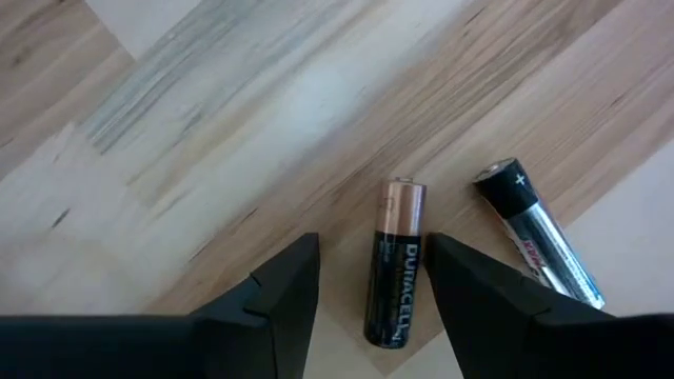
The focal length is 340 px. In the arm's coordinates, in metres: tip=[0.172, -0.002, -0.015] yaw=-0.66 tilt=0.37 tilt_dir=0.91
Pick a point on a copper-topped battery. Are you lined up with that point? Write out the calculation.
Copper-topped battery: at (397, 264)
Spot straight below the gripper: (372, 252)
Gap right in the image ≈ 0.006 m
Gap up in the image ≈ -0.001 m
Image right, in the arm's axes = (cos(yaw), sin(yaw)) = (cos(-0.66), sin(-0.66)) = (0.790, -0.613)
Image up, in the arm's axes = (-sin(yaw), cos(yaw)) = (0.613, 0.790)
Move = gap right × image right + gap up × image up = 0.006 × (0.790, -0.613) + (-0.001) × (0.613, 0.790) = (0.004, -0.004) m
Target = tip + move = (0.172, -0.002) + (0.004, -0.004) = (0.176, -0.006) m
Distance to move = √(0.004² + (-0.004)²) = 0.006 m
Lined up (within 0.02 m)? 0.006 < 0.02, so yes
